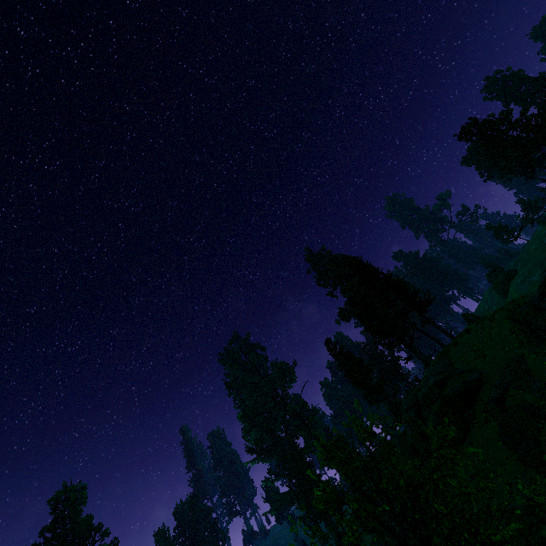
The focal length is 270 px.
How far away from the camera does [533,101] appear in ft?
224

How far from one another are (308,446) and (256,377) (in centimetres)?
2224

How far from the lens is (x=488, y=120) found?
4209 centimetres

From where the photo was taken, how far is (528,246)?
63.4 metres

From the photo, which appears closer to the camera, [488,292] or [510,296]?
[510,296]

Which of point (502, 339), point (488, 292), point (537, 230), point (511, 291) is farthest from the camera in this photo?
point (488, 292)

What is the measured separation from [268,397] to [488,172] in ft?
276

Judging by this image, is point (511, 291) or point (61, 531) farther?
point (61, 531)

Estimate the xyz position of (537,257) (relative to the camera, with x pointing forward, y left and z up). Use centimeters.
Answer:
(5606, -5422, 324)

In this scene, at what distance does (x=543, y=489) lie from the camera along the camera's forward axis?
15172mm

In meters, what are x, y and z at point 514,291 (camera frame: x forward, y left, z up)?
(54.94, -48.50, -3.69)

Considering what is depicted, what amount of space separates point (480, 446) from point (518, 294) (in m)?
46.2

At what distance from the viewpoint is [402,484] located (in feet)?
28.9

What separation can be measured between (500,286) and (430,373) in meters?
50.9

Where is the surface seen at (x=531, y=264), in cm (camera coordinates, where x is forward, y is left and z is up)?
(5522, -5220, 181)

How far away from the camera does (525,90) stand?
69.0 meters

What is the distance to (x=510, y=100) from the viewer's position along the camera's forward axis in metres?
71.6

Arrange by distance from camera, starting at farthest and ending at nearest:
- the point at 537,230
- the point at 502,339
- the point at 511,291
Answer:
the point at 537,230, the point at 511,291, the point at 502,339

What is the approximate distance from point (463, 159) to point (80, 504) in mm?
135574

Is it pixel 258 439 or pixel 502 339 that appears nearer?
pixel 502 339

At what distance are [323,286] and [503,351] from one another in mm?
43943

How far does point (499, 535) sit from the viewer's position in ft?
24.4

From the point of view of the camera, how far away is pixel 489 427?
19.9 meters
